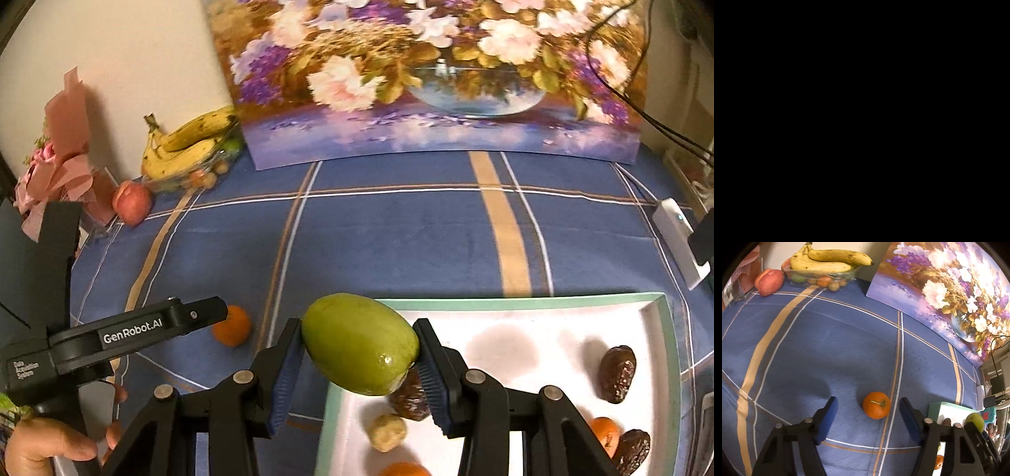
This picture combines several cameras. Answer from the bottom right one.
> Check whether the width of the small orange @ <876, 405> is under 3.1 inches. Write 1 for yes and 0 for no.
1
> depth from camera for the small orange @ <876, 405>
Answer in inches. No need to be exact. Reply in plain English.
It's 5 inches away.
